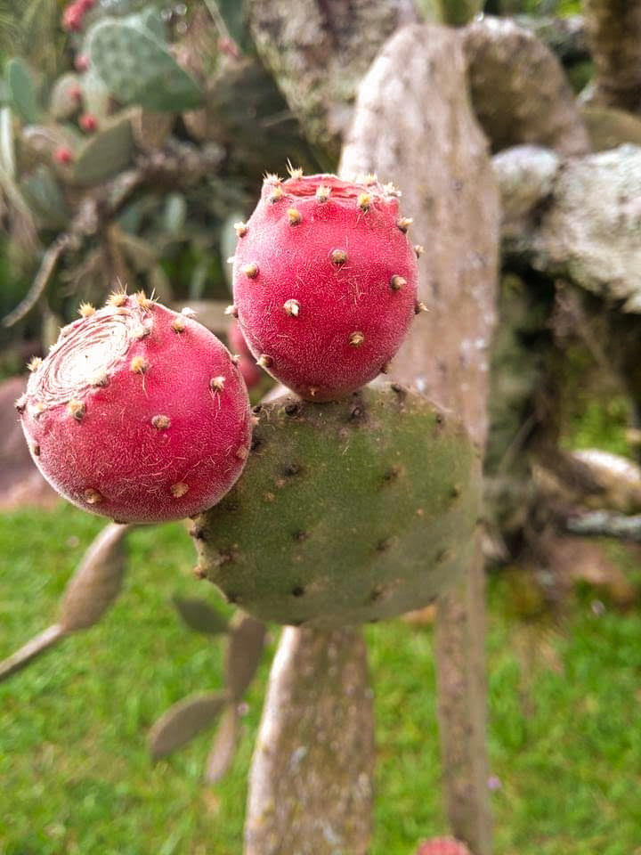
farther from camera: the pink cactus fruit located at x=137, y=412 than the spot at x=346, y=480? No
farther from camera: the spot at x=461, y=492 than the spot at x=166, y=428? Yes
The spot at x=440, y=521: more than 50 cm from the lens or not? No
